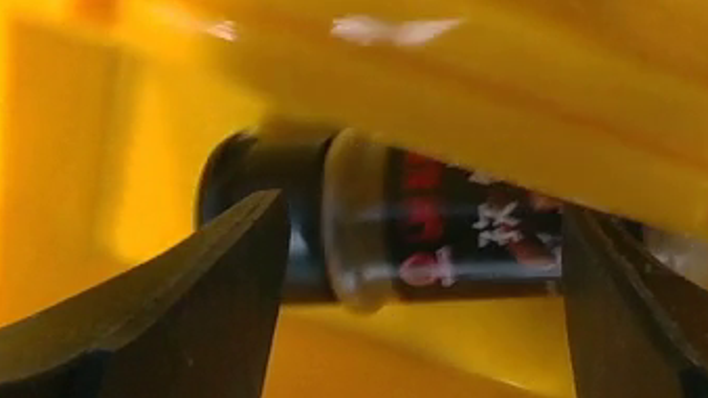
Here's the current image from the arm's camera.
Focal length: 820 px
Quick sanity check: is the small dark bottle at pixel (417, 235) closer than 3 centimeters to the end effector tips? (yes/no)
yes

